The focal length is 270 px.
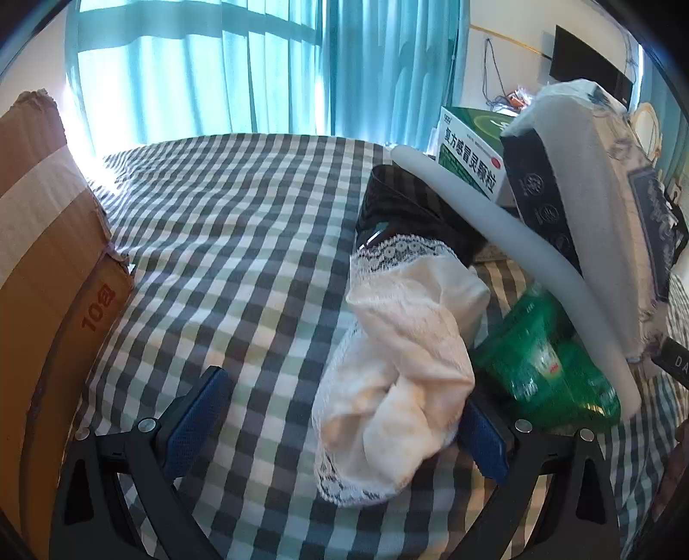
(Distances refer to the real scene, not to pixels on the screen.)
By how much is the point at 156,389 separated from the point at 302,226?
0.416 feet

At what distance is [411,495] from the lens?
0.256ft

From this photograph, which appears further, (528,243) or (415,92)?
(415,92)

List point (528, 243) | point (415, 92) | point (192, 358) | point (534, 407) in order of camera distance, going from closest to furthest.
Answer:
1. point (534, 407)
2. point (528, 243)
3. point (192, 358)
4. point (415, 92)

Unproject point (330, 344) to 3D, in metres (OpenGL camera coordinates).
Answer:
(-0.002, -0.023, -0.120)

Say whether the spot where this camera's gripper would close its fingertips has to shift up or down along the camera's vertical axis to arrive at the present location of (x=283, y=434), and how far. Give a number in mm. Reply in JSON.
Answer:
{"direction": "down", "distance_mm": 21}

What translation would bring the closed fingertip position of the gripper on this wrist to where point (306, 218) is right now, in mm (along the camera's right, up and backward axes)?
(-18, 85, -40)

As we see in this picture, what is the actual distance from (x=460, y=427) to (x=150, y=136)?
36.11 inches

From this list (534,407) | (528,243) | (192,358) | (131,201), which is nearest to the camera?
(534,407)

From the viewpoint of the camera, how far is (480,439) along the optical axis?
69 millimetres

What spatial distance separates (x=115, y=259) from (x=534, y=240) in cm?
21.9

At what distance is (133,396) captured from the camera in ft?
0.310

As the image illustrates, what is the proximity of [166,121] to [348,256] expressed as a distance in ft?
2.743

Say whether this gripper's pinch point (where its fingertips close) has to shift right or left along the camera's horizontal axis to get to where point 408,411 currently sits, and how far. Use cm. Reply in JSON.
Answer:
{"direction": "right", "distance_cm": 2.4}

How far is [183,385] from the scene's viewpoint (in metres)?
0.100

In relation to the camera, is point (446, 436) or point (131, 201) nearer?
point (446, 436)

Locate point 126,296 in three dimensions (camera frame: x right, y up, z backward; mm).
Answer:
(-133, -1, -132)

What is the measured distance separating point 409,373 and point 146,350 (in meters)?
0.125

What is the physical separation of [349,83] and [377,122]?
34.1cm

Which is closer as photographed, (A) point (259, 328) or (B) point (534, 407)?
(B) point (534, 407)

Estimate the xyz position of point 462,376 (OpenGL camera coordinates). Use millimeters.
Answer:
(44, -28, -80)

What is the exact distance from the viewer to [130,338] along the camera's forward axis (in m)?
0.113

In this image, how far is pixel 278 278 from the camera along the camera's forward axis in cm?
13.8

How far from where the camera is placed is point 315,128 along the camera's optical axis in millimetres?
1550

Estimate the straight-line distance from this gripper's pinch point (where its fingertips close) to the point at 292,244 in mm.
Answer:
73

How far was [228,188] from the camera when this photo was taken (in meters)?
0.198

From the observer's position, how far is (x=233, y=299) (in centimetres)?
13.0
